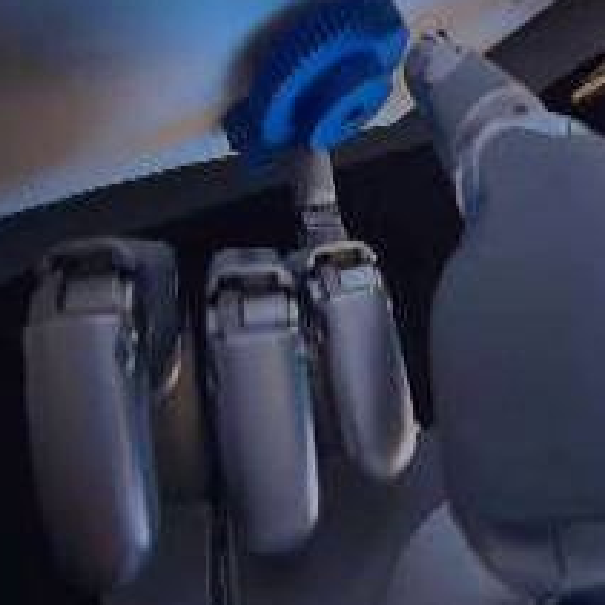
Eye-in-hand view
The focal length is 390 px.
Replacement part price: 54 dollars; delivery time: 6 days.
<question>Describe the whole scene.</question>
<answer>A grey robotic hand with several jointed fingers is seen up close, holding a blue toothed part between its fingertips. The area behind the fingers is dark, and a lighter, blurry surface fills the upper left.</answer>
<question>What distance is the gear @ column 331, row 73 from the camera at?</question>
<answer>4.4 in</answer>
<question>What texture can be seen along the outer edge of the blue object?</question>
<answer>Its edge is lined with a row of ridged teeth.</answer>
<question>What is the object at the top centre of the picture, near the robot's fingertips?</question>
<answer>It is a blue gear.</answer>
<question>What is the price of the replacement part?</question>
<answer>54 dollars</answer>
